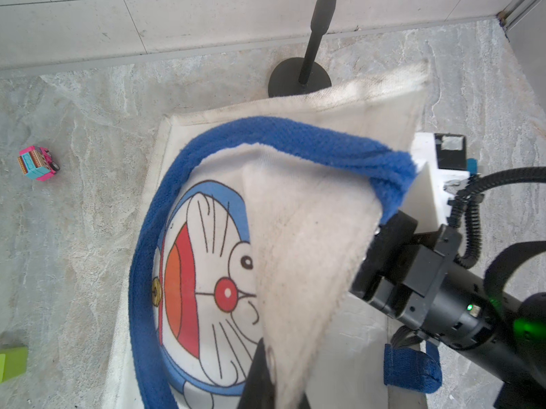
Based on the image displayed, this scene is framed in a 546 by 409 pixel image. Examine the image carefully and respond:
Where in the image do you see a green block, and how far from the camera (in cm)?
[0, 364], 25.3 cm

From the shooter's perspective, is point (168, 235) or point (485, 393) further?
point (485, 393)

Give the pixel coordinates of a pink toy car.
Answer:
(37, 165)

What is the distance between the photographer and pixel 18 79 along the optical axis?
36.6 centimetres

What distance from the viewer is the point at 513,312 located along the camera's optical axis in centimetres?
15.5

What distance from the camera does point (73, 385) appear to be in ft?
0.91

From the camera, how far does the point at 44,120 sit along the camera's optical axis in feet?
1.16

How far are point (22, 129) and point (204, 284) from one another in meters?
0.43

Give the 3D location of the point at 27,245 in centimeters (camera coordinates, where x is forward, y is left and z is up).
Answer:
(30.9, 33.7, -5.3)

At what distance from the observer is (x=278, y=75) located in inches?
15.79

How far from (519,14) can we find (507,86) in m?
0.17

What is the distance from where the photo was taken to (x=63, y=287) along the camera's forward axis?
302mm

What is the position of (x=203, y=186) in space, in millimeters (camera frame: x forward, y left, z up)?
(146, 44, 10)

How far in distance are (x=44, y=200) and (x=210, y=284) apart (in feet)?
1.17

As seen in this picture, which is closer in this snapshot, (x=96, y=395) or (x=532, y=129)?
(x=96, y=395)

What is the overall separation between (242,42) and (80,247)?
0.41m

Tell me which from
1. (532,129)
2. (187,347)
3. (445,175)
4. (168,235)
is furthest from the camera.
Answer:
(532,129)

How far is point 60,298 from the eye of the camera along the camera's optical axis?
298 mm

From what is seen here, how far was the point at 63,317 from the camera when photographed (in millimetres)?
293
